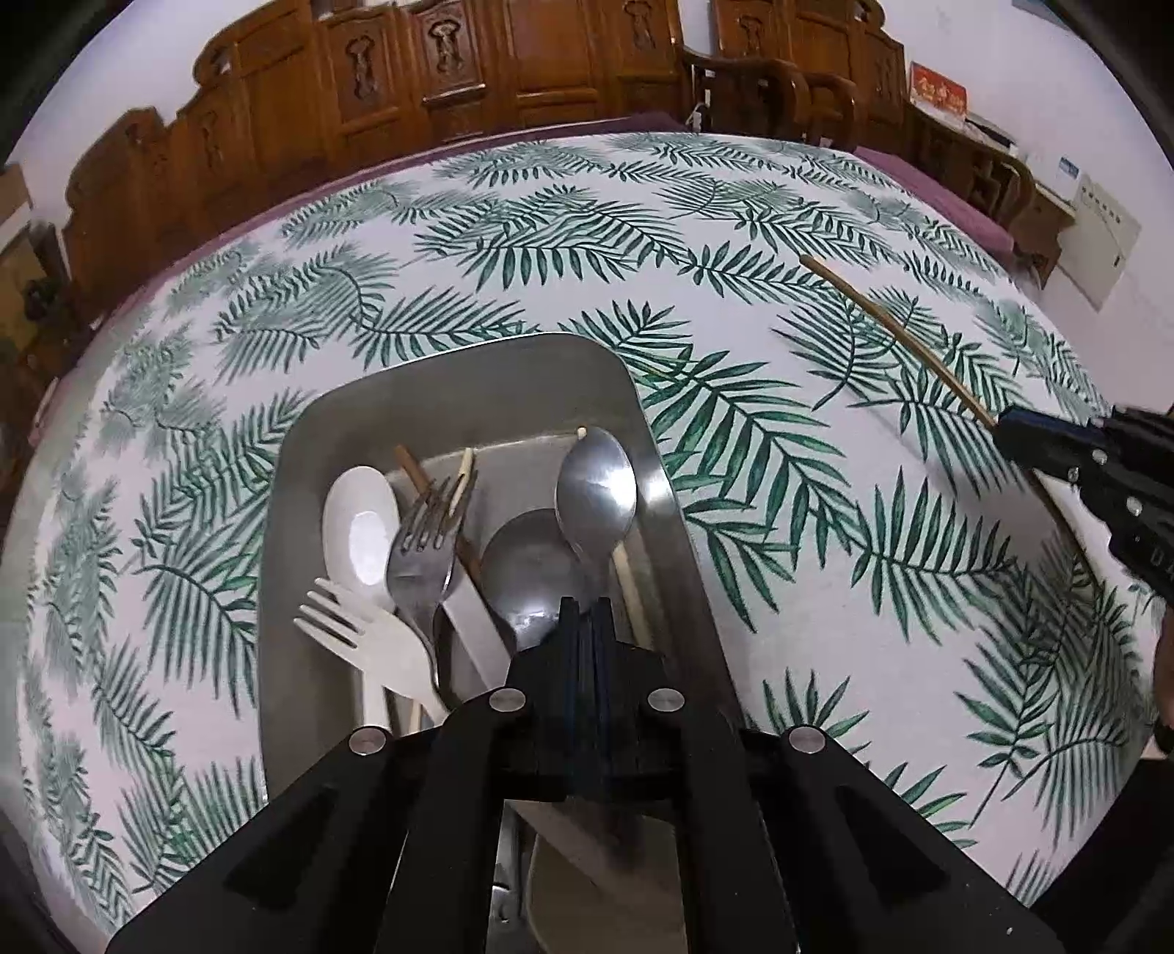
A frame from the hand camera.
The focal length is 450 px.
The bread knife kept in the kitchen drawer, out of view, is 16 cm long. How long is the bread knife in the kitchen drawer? The bread knife is 16 cm long.
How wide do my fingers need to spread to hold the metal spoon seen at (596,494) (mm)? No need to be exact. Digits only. 27
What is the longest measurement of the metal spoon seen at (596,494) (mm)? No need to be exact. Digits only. 50
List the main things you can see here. Metal tray, spoons, forks, chopsticks, black grippers, leaf-print tablecloth, carved wooden bench
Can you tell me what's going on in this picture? A black gripper is over a grey metal tray holding spoons, forks and other utensils, while another gripper on the right holds a long thin stick above a table covered in a white cloth with green leaves.
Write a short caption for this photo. A black gripper reaches over a metal tray of cutlery on a leaf-patterned tablecloth.
